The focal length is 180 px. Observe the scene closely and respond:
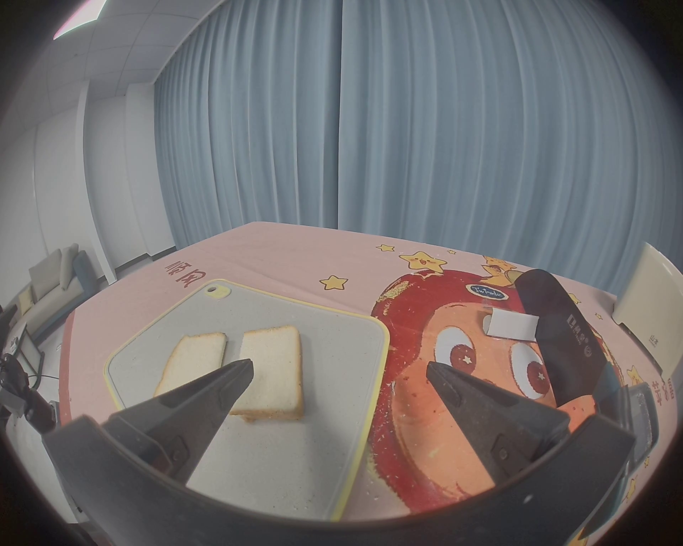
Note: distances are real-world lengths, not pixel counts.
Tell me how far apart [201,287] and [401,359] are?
271 mm

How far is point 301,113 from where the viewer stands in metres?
0.770

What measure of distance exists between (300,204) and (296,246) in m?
0.751

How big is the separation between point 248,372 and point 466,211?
90.0cm

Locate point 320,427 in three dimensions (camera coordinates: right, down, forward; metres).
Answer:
(-0.013, 0.096, 0.094)

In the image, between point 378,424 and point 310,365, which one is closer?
point 378,424

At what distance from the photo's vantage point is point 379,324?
0.173m

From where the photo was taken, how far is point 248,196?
119.6 centimetres

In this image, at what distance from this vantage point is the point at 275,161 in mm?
981

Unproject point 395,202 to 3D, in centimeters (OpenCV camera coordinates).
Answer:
(25.7, -33.8, 82.4)

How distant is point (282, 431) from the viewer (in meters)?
0.090

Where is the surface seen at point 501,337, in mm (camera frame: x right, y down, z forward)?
(168, 68, 149)

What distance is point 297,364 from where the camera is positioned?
4.89 inches

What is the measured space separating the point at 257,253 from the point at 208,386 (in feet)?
1.023

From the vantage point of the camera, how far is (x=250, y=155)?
3.328 ft

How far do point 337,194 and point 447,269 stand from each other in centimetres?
79.1

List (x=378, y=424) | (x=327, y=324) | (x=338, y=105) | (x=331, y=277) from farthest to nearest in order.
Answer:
(x=338, y=105) → (x=331, y=277) → (x=327, y=324) → (x=378, y=424)

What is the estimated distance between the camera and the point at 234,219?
4.448 feet

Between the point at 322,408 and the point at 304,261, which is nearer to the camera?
the point at 322,408

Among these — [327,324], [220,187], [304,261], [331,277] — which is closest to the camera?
[327,324]

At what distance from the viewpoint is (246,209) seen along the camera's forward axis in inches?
49.52

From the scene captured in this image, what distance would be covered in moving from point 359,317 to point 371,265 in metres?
0.124

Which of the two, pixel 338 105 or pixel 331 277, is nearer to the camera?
pixel 331 277
